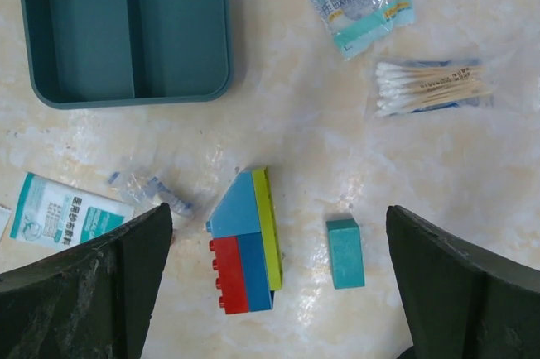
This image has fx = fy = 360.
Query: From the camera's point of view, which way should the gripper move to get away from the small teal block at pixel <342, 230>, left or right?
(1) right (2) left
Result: 2
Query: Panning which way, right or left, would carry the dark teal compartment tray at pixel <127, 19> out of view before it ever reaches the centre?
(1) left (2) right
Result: 2
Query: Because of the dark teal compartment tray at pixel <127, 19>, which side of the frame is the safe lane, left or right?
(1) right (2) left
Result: 1
